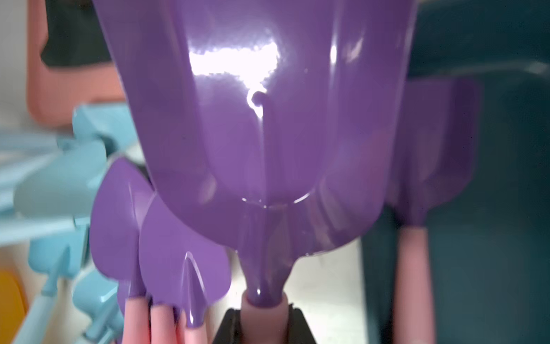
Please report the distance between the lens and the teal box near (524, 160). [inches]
Roughly 7.0 inches.

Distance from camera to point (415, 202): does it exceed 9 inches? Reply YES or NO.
NO.

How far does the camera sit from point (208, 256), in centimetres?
Roughly 18.3 centimetres.

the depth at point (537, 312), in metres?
Roughly 0.166 metres.

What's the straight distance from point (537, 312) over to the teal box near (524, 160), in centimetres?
Roughly 9.7 centimetres.

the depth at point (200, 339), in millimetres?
Roughly 181 millimetres.

